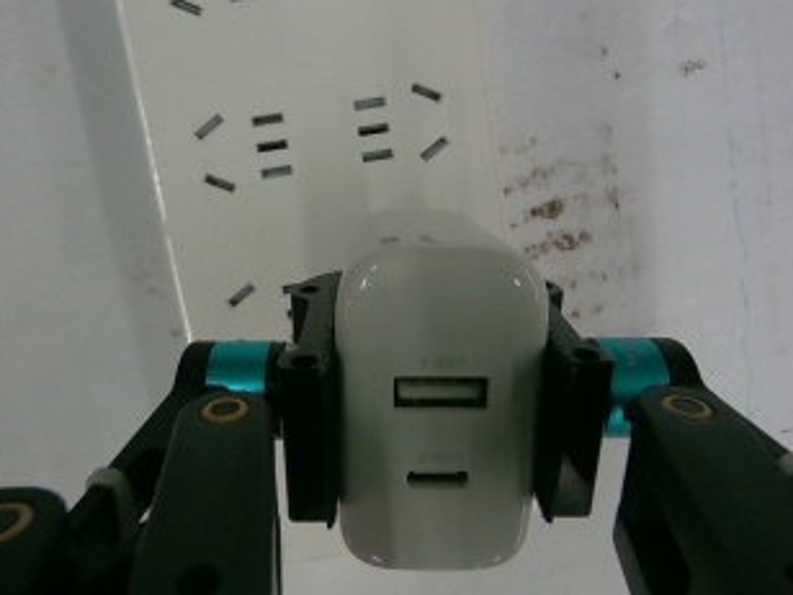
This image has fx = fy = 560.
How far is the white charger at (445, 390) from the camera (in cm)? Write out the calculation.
Real span ≈ 2.9 cm
Endpoints: (343, 390), (539, 390)
Apparent span = 539 - 343 = 196 px
Depth = focal length · real span / apparent span = 560 · 2.9 / 196 = 8.3 cm
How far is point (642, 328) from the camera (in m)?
0.18
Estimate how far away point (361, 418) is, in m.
0.08
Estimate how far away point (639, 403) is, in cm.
7.2
